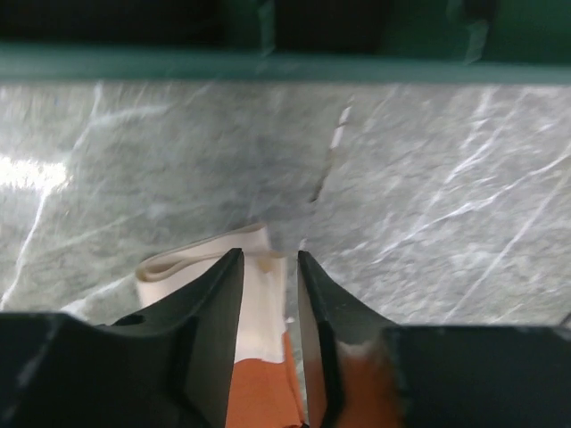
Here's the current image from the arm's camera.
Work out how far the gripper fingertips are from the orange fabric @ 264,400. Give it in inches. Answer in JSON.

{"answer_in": 5.3}

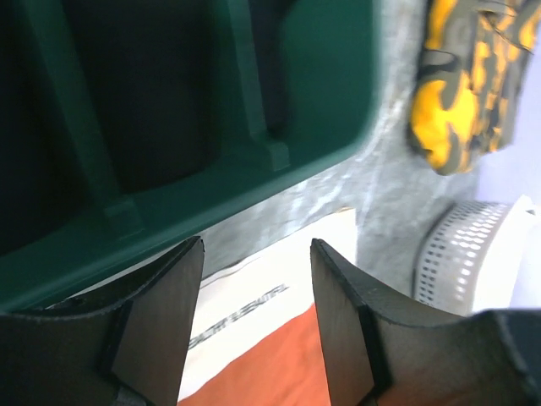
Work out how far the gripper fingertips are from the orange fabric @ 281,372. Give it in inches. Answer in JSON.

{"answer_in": 7.9}

